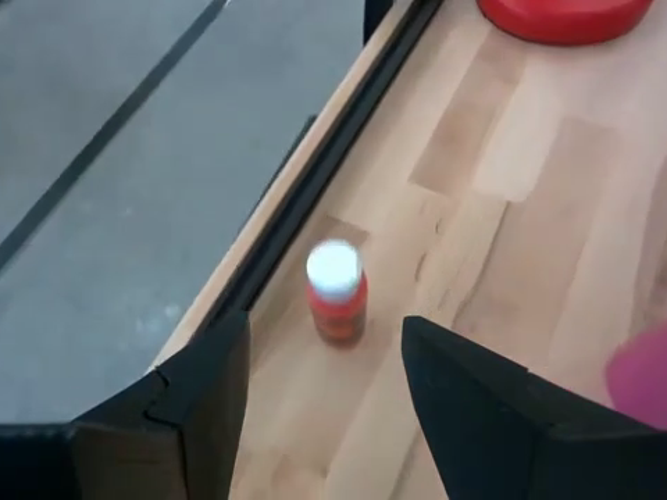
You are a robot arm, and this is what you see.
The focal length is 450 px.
How far in front of the end effector tip, along its axis, is the white cap at (334, 290)? Reply in plain English.
Answer:
For the fingertips to be even with the white cap at (334, 290), the arm must advance 10.1 cm.
Is the white cap at (334, 290) leftwards compared to the claw? True or false?
Answer:
false
